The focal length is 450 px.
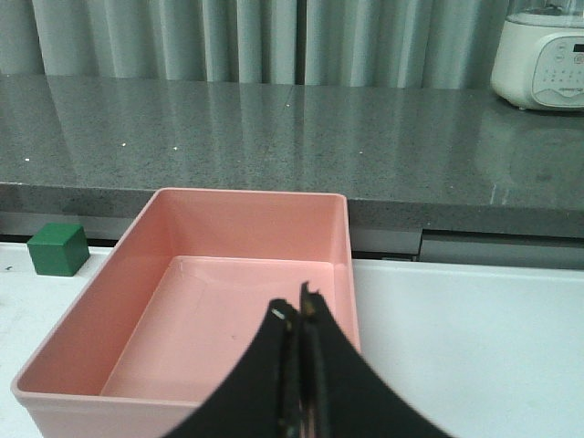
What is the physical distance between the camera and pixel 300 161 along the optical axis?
679mm

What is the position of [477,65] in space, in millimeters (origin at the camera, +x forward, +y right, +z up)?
(1104, 460, 349)

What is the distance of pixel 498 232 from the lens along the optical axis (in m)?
0.575

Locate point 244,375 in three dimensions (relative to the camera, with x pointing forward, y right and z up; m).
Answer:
(0.079, -0.008, -0.029)

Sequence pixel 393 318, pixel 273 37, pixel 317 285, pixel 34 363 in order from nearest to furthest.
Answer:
1. pixel 34 363
2. pixel 393 318
3. pixel 317 285
4. pixel 273 37

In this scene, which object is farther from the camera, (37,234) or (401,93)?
(401,93)

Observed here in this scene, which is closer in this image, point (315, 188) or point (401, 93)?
point (315, 188)

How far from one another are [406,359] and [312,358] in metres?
0.414

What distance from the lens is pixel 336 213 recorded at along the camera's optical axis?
22.11 inches

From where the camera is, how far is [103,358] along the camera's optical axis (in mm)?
423

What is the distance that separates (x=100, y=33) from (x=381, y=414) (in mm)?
1265

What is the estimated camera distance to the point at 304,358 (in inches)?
3.80

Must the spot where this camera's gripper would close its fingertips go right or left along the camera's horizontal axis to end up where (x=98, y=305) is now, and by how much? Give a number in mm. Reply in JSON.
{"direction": "left", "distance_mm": 177}

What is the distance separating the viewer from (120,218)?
0.612 metres

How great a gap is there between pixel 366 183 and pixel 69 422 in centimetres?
43.4

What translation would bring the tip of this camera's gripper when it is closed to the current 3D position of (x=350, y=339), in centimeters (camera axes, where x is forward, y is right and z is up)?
(24.4, 4.6, -7.3)

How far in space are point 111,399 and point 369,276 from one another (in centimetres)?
36.1

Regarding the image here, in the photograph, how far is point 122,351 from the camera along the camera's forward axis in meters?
0.461

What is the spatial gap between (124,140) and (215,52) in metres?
0.494

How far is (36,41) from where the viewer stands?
1.186 m

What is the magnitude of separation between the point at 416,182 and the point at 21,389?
0.497 meters

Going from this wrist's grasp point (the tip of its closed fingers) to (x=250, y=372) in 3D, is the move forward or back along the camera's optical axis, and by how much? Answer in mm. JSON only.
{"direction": "back", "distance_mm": 37}

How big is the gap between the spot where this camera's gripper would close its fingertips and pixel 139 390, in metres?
0.364

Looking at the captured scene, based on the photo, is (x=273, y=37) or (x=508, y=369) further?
(x=273, y=37)

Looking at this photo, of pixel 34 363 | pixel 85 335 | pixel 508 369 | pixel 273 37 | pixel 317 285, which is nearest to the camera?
pixel 34 363

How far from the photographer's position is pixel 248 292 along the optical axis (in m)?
0.547

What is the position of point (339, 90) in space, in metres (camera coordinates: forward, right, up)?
(1.026, 0.116, 0.268)
